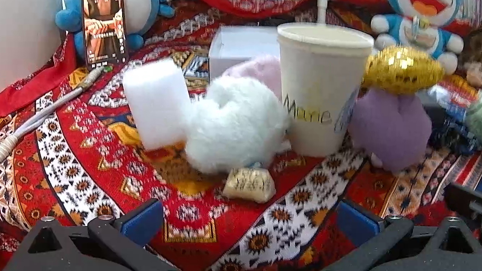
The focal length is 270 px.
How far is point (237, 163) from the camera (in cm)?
17.9
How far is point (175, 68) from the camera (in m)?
0.204
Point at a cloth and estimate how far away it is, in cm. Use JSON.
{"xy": [282, 225], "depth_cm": 15.5}
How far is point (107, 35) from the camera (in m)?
0.392
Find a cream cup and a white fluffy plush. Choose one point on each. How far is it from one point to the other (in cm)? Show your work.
Cream cup: pixel (320, 89), depth: about 18.1 cm
White fluffy plush: pixel (234, 123), depth: about 18.3 cm
Difference in the image plane: about 6.4 cm
Depth difference = 18.3 - 18.1 = 0.2 cm
Straight-line distance = sqrt(difference in the image plane^2 + depth difference^2) = sqrt(6.4^2 + 0.2^2) = 6.4 cm
